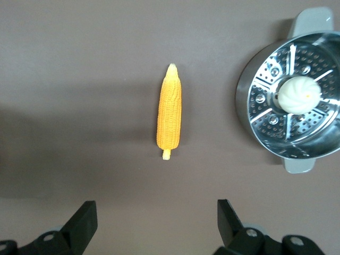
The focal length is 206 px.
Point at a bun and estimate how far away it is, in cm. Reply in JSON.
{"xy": [299, 95], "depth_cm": 40.3}
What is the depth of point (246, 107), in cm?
38.0
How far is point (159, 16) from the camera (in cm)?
40.3
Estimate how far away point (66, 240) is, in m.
0.109
